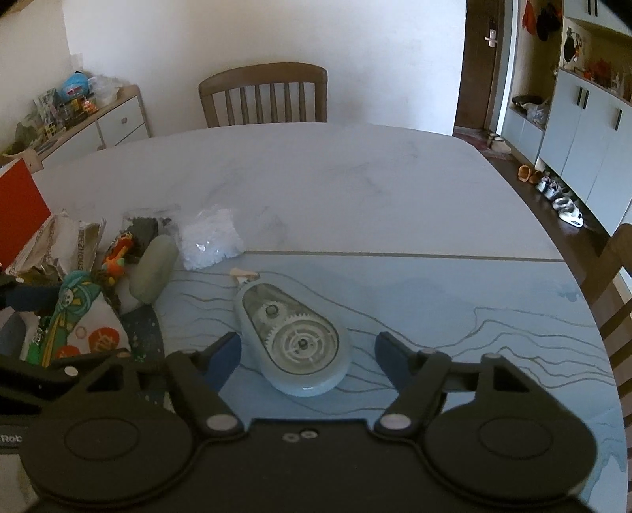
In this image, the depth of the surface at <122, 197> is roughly 0.306 m.
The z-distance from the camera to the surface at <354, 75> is 0.888 m.
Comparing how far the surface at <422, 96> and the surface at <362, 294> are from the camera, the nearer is the surface at <362, 294>.
